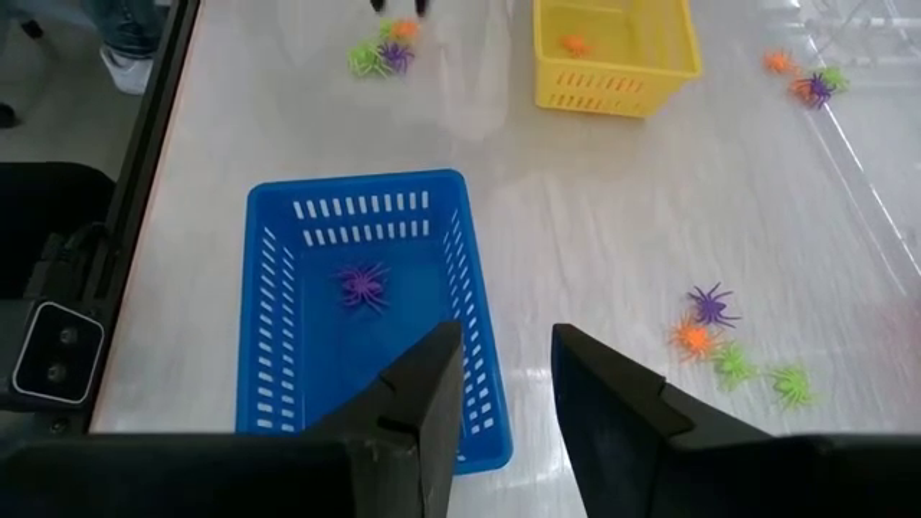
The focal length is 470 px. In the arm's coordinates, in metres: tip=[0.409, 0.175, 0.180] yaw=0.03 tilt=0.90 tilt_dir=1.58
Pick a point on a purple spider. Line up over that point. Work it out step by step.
Purple spider: at (361, 282)
Going straight down, the gripper lands at: (484, 433)
Offset right in the picture: about -0.070 m
Offset up in the picture: about 0.090 m
Picture right, in the arm's axes = (cos(yaw), sin(yaw)) = (cos(0.03), sin(0.03)) = (1.000, 0.030)
Picture up, in the arm's axes = (-sin(yaw), cos(yaw)) = (-0.030, 1.000)
Move = offset right * picture right + offset up * picture up = -0.070 * (1.000, 0.030) + 0.090 * (-0.030, 1.000) = (-0.073, 0.088) m
Target = tip + move = (0.409, 0.175) + (-0.073, 0.088) = (0.336, 0.263) m
Length of the move = sqrt((-0.073)^2 + 0.088^2) = 0.114 m
Lined up to begin with (within 0.02 m)? 0.114 >= 0.02, so no
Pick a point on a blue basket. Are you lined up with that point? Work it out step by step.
Blue basket: at (275, 361)
Going straight down, the gripper lands at: (484, 433)
Offset right in the picture: about -0.103 m
Offset up in the picture: about 0.034 m
Picture right, in the arm's axes = (cos(yaw), sin(yaw)) = (cos(0.03), sin(0.03)) = (1.000, 0.030)
Picture up, in the arm's axes = (-sin(yaw), cos(yaw)) = (-0.030, 1.000)
Move = offset right * picture right + offset up * picture up = -0.103 * (1.000, 0.030) + 0.034 * (-0.030, 1.000) = (-0.104, 0.031) m
Target = tip + move = (0.409, 0.175) + (-0.104, 0.031) = (0.305, 0.206) m
Length of the move = sqrt((-0.104)^2 + 0.031^2) = 0.109 m
Lined up (within 0.02 m)? 0.109 >= 0.02, so no
